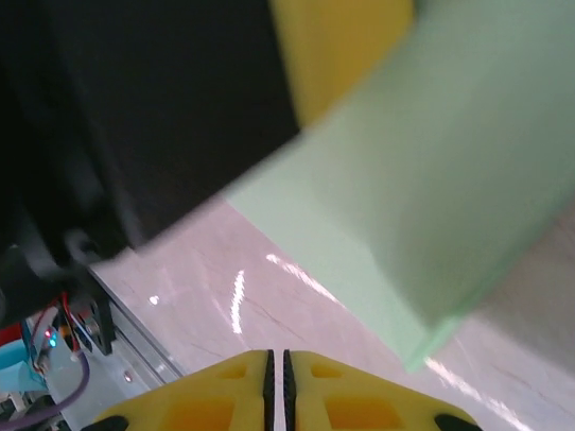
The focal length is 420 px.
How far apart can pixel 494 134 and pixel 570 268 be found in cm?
3.0

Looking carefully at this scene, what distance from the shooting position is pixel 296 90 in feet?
0.208

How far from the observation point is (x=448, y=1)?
81 millimetres

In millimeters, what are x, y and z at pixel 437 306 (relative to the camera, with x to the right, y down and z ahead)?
(38, 23, 107)

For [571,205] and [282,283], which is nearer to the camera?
[571,205]

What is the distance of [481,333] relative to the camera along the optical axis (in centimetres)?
10.2

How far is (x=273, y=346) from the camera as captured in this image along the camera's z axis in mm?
169

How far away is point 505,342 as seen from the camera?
98mm

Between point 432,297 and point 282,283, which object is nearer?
point 432,297

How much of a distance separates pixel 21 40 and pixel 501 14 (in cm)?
8.0

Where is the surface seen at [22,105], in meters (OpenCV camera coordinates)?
(-0.042, -0.017, 0.064)

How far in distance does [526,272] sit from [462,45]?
0.049 m

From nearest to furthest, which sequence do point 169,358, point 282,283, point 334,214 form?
point 334,214, point 282,283, point 169,358

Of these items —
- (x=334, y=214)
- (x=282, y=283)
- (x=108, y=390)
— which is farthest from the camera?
(x=108, y=390)

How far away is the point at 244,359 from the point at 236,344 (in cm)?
11.3

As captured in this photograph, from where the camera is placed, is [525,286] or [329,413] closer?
[329,413]

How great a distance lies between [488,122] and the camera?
0.084 meters

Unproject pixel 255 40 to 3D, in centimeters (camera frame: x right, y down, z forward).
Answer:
(-0.5, -2.5, 5.9)

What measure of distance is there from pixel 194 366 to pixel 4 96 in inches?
7.94

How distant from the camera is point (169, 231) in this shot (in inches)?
2.71

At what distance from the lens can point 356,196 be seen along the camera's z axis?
0.114 meters

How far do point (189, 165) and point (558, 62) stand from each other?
65 millimetres

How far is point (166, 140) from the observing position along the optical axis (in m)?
0.062
